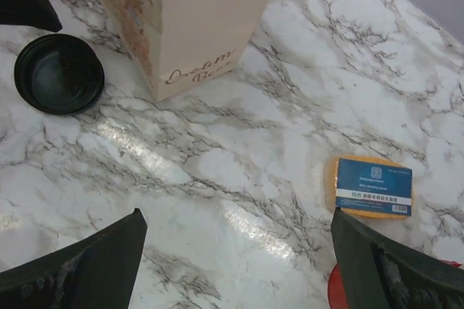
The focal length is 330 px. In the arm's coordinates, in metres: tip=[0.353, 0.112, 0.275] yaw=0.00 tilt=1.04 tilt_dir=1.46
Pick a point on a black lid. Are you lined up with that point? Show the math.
Black lid: at (58, 70)
Spot straight below the gripper: (209, 226)
Offset right in the image: about -0.176 m
Offset up in the image: about 0.180 m
Image right, in the arm's axes = (cos(yaw), sin(yaw)) = (cos(0.00), sin(0.00)) = (1.000, 0.000)
Image up, in the arm's axes = (-sin(yaw), cos(yaw)) = (0.000, 1.000)
Move = offset right * image right + offset up * image up = -0.176 * (1.000, 0.000) + 0.180 * (0.000, 1.000) = (-0.176, 0.180) m
New position = tip + move = (0.353, 0.112) + (-0.176, 0.180) = (0.177, 0.292) m
Length of the move = sqrt((-0.176)^2 + 0.180^2) = 0.252 m
Lined up (within 0.02 m)? 0.252 >= 0.02, so no
